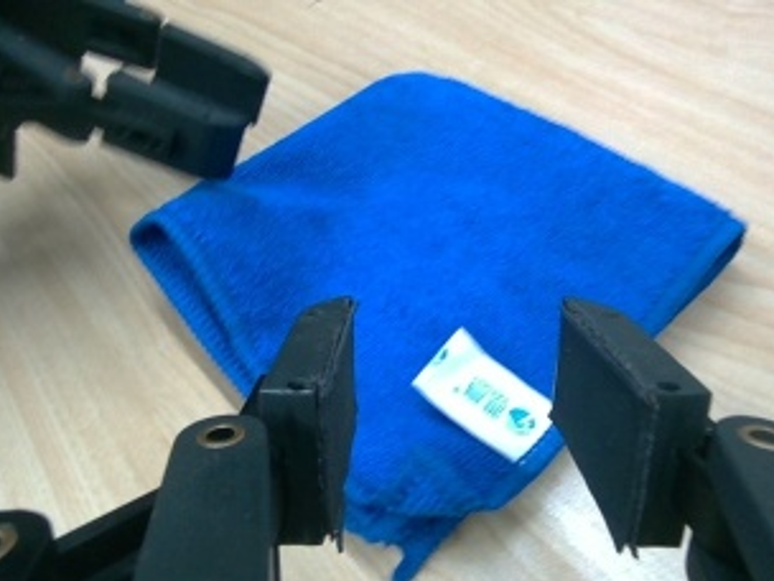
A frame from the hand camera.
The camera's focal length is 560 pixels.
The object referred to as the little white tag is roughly 1.3 in long.
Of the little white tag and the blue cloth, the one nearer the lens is the little white tag.
